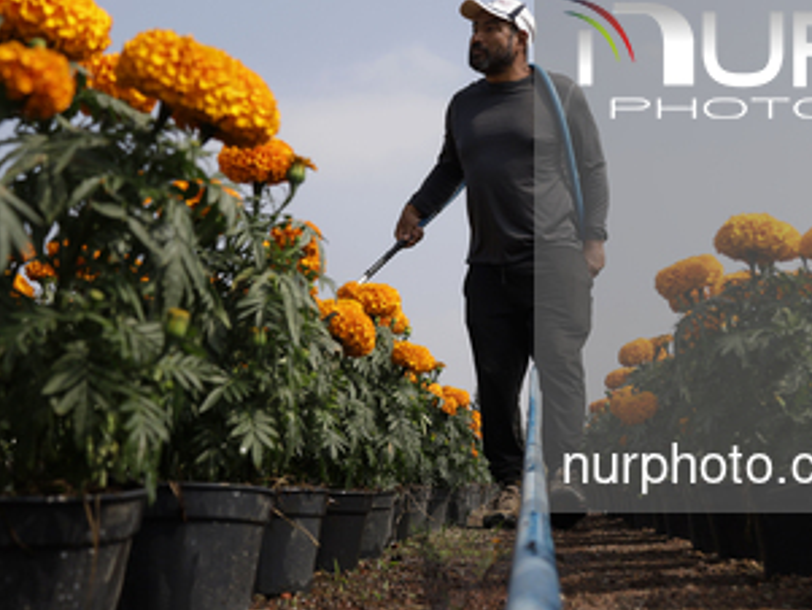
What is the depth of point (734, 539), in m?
4.793
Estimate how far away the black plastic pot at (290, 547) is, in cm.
362.5
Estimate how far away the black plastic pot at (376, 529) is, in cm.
532.8
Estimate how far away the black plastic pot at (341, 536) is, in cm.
436.7
